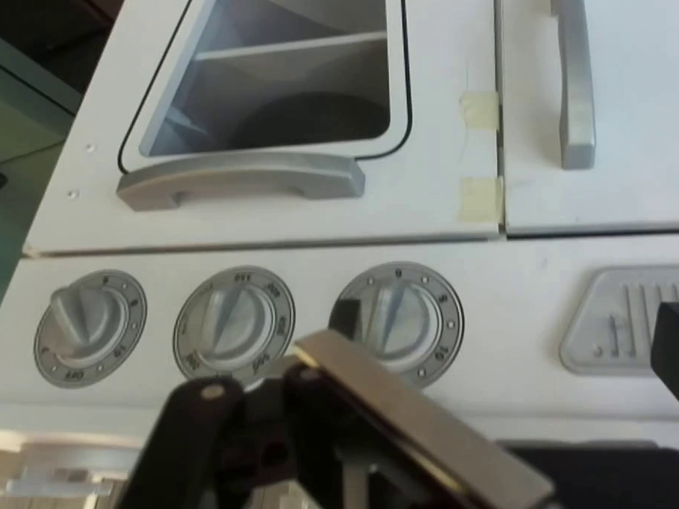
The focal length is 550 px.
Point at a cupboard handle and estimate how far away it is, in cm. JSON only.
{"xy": [326, 175], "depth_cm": 24.1}
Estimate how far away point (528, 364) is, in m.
0.206
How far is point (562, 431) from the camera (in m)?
0.190
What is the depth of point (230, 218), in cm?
26.4
